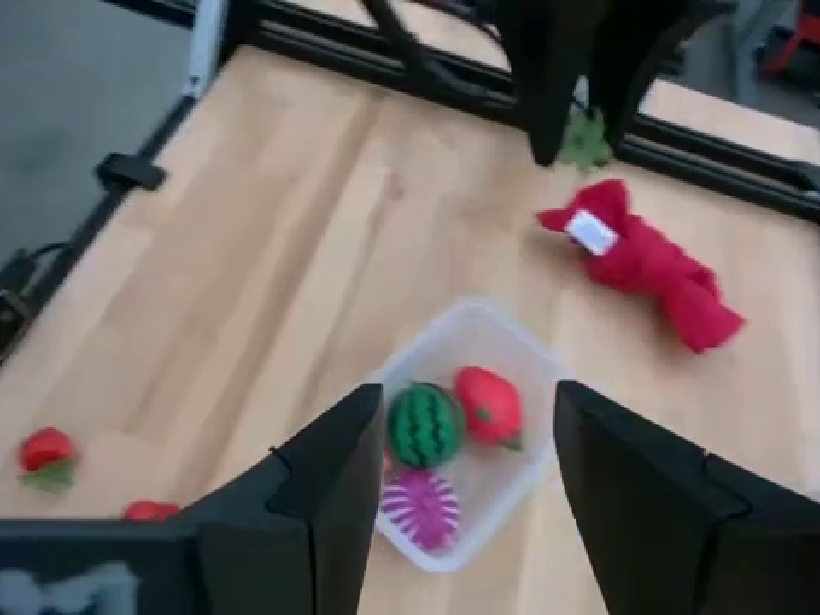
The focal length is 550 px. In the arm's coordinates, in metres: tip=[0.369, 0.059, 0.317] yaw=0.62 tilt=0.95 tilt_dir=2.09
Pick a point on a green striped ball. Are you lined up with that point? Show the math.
Green striped ball: pixel (424, 412)
Going straight down, the gripper lands at: (362, 593)
Error right in the image ≈ 0.033 m
Error up in the image ≈ 0.109 m
Image right, in the arm's axes = (cos(yaw), sin(yaw)) = (cos(0.62), sin(0.62)) = (0.814, 0.581)
Image up, in the arm's axes = (-sin(yaw), cos(yaw)) = (-0.581, 0.814)
Move = error right × image right + error up × image up = 0.033 × (0.814, 0.581) + 0.109 × (-0.581, 0.814) = (-0.036, 0.108) m
Target = tip + move = (0.369, 0.059) + (-0.036, 0.108) = (0.333, 0.167) m
Length of the move = √((-0.036)² + 0.108²) = 0.114 m
Lined up (within 0.02 m)? 0.114 ≥ 0.02, so no
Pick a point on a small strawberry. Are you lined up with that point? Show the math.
Small strawberry: pixel (48, 451)
Going straight down, the gripper lands at: (362, 593)
Error right in the image ≈ -0.218 m
Error up in the image ≈ 0.077 m
Image right, in the arm's axes = (cos(yaw), sin(yaw)) = (cos(0.62), sin(0.62)) = (0.814, 0.581)
Image up, in the arm's axes = (-sin(yaw), cos(yaw)) = (-0.581, 0.814)
Move = error right × image right + error up × image up = -0.218 × (0.814, 0.581) + 0.077 × (-0.581, 0.814) = (-0.222, -0.064) m
Target = tip + move = (0.369, 0.059) + (-0.222, -0.064) = (0.147, -0.005) m
Length of the move = √((-0.222)² + (-0.064)²) = 0.231 m
Lined up (within 0.02 m)? 0.231 ≥ 0.02, so no
